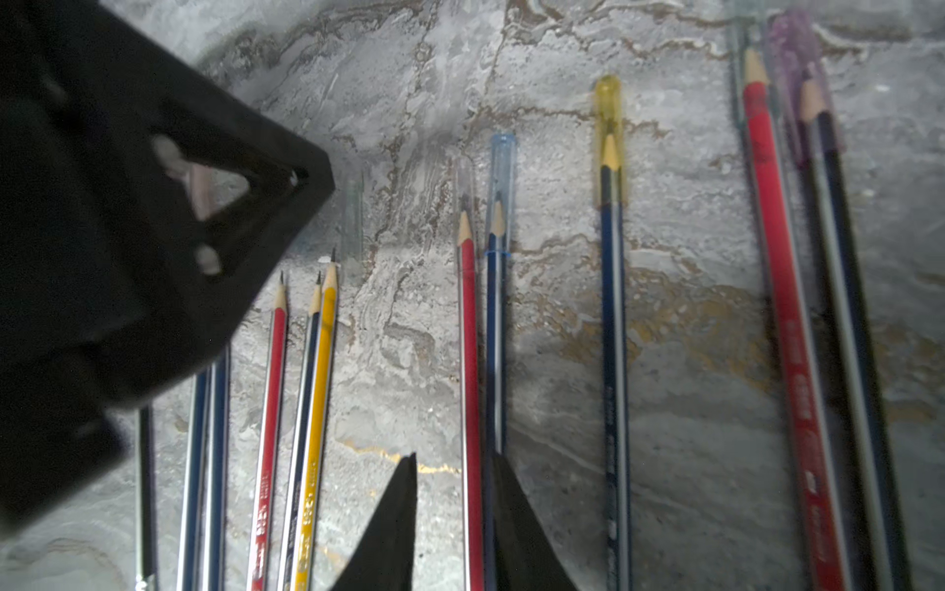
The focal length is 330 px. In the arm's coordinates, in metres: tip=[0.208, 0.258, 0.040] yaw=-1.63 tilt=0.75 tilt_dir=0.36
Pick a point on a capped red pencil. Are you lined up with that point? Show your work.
Capped red pencil: pixel (469, 358)
Where the gripper would land if lowered vertically: (486, 454)
Offset right in the image ≈ -0.007 m
Offset up in the image ≈ 0.032 m
Image right, in the arm's axes = (cos(yaw), sin(yaw)) = (cos(-1.63), sin(-1.63)) = (-0.059, -0.998)
Image up, in the arm's axes = (-sin(yaw), cos(yaw)) = (0.998, -0.059)
Move = offset right × image right + offset up × image up = -0.007 × (-0.059, -0.998) + 0.032 × (0.998, -0.059) = (0.032, 0.005) m
New position = tip + move = (0.208, 0.258) + (0.032, 0.005) = (0.240, 0.263) m
Distance to move = √(0.032² + 0.005²) = 0.032 m
Lined up (within 0.02 m)? 0.032 ≥ 0.02, so no
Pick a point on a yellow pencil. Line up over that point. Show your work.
Yellow pencil: pixel (317, 399)
Where the gripper would land if lowered vertically: (486, 454)
Offset right in the image ≈ -0.078 m
Offset up in the image ≈ 0.015 m
Image right, in the arm's axes = (cos(yaw), sin(yaw)) = (cos(-1.63), sin(-1.63)) = (-0.059, -0.998)
Image up, in the arm's axes = (-sin(yaw), cos(yaw)) = (0.998, -0.059)
Move = offset right × image right + offset up × image up = -0.078 × (-0.059, -0.998) + 0.015 × (0.998, -0.059) = (0.020, 0.077) m
New position = tip + move = (0.208, 0.258) + (0.020, 0.077) = (0.228, 0.335) m
Distance to move = √(0.020² + 0.077²) = 0.080 m
Lined up to begin with (within 0.02 m)? 0.080 ≥ 0.02, so no
